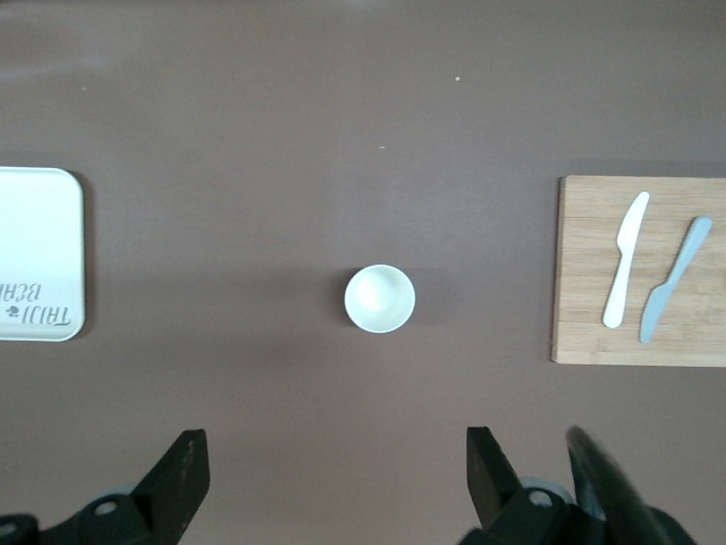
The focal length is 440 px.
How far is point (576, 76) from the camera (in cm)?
54.3
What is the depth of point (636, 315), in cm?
54.7
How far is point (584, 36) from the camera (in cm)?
53.9
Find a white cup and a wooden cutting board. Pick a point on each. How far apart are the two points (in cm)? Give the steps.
White cup: pixel (379, 294), depth ≈ 55.9 cm
Wooden cutting board: pixel (689, 337), depth ≈ 54.9 cm
Difference in the image plane ≈ 39.5 cm
Depth difference = 55.9 − 54.9 = 1.0 cm
Straight-line distance = √(difference in the image plane² + depth difference²) = √(39.5² + 1.0²) = 39.5 cm
